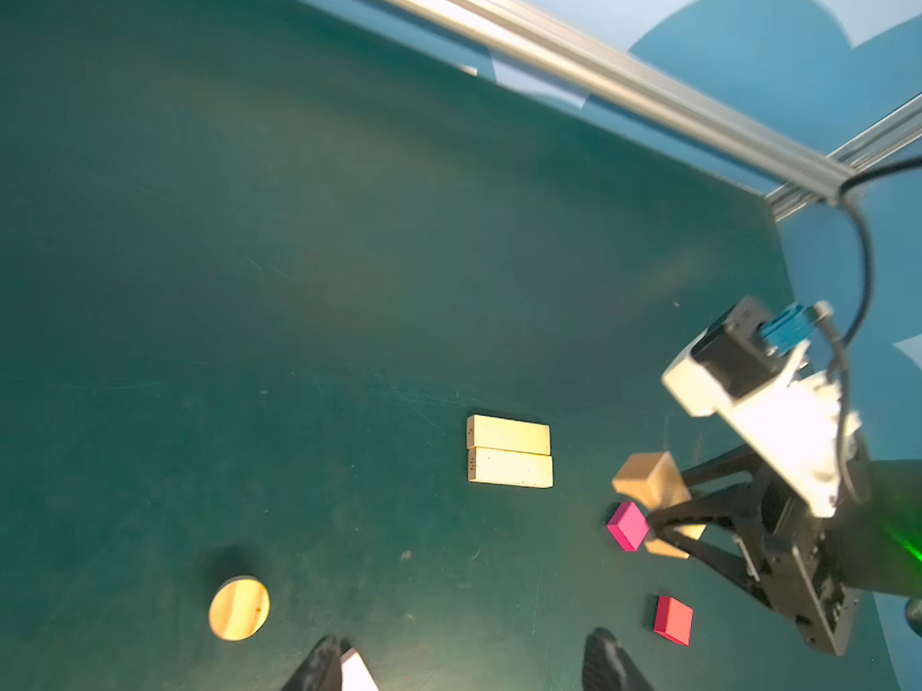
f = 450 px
### Looking across the image horizontally, which side of the tan notched wooden block @ (492, 432) are the gripper fingers on?
Left

### which way must the magenta cube @ (626, 527) travel sideways to end up centred in the photo?
Left

### In the direction the gripper is pointing, would moving 10cm take the fingertips beyond the tan notched wooden block @ (492, 432)?
No

